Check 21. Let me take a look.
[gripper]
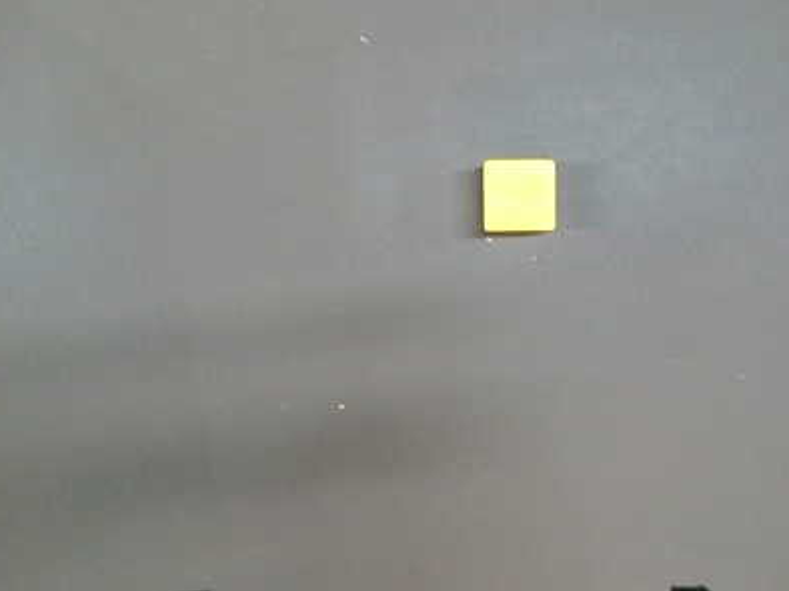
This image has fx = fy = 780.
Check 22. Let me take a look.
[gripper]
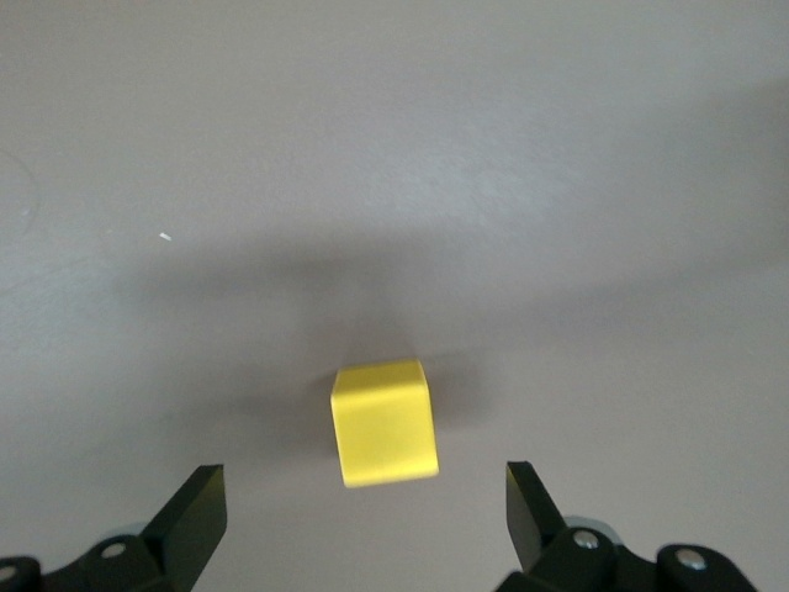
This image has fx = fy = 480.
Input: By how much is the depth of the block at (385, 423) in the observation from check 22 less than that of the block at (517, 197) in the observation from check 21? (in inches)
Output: 11.6 inches.
